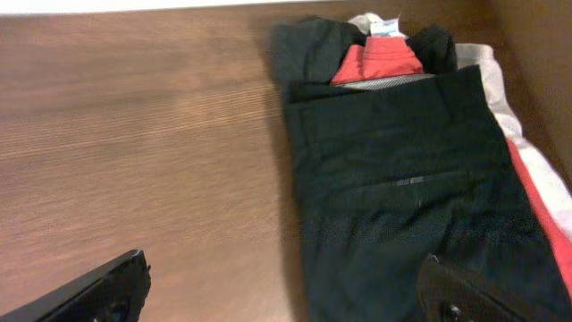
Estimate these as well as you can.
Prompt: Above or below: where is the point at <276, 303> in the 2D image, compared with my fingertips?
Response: In the 2D image, the point at <276, 303> is below the fingertips.

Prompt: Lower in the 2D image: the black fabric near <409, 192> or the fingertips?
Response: In the 2D image, the fingertips appear lower than the black fabric near <409, 192>.

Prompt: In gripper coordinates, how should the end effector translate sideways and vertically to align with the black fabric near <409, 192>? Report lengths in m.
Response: It's 0.122 m to the right and 0.075 m down in the gripper's frame.

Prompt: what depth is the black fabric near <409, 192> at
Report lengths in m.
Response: That's 0.282 m.

